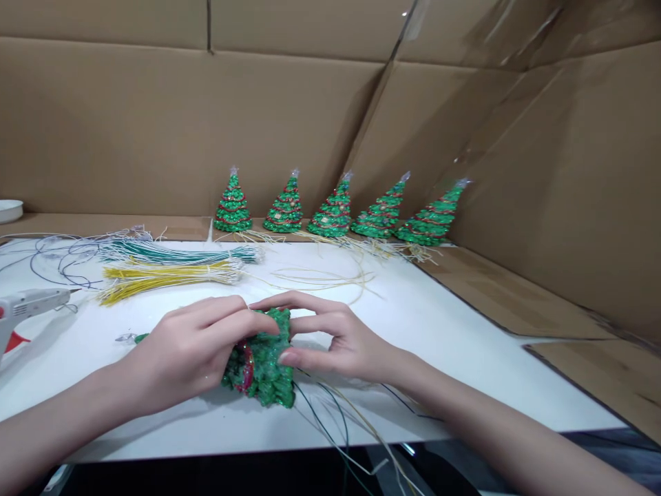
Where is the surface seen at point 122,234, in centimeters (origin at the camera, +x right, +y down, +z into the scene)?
(-43.6, -4.0, 34.3)

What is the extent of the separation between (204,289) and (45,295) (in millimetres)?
199

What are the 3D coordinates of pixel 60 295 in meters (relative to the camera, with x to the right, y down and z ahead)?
(-0.309, 0.079, 0.157)

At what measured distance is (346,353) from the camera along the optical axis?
0.190 m

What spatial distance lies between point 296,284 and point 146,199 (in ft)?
1.628

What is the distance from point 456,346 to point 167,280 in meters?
0.400

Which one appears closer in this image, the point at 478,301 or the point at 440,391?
the point at 440,391

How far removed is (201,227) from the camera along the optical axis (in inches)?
18.70

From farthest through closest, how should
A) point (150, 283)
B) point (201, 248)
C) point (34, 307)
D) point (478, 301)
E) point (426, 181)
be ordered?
point (426, 181)
point (478, 301)
point (201, 248)
point (150, 283)
point (34, 307)

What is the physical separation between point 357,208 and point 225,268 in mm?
522

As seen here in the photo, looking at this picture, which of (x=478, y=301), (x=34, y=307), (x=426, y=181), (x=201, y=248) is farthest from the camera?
(x=426, y=181)

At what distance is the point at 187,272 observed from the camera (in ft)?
0.936

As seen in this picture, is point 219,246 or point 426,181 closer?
point 219,246

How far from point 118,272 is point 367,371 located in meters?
0.324

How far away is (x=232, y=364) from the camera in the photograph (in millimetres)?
165

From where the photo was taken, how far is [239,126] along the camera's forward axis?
47.5 cm

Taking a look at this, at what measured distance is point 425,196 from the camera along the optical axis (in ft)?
2.690

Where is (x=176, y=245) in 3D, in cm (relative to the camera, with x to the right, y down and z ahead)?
(-30.9, -0.6, 37.6)

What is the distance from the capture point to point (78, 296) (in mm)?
199

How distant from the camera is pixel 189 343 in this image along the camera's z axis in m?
0.105

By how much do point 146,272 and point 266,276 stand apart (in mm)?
201

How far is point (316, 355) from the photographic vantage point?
0.561 ft
